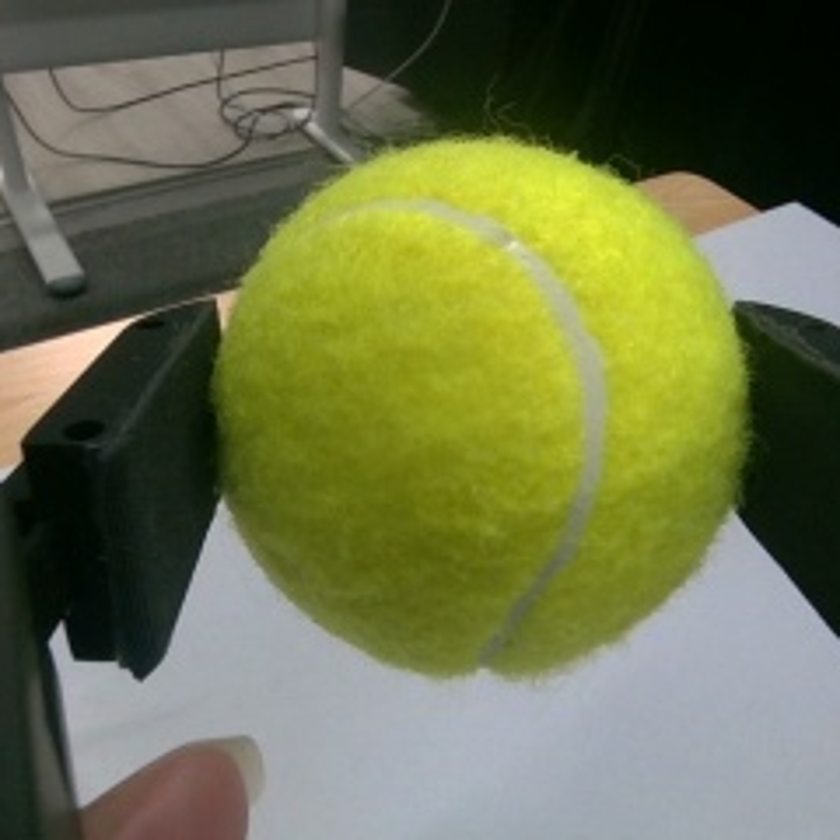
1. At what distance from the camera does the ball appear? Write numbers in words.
Eighty-one millimetres.
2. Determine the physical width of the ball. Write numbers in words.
Sixty-eight millimetres.
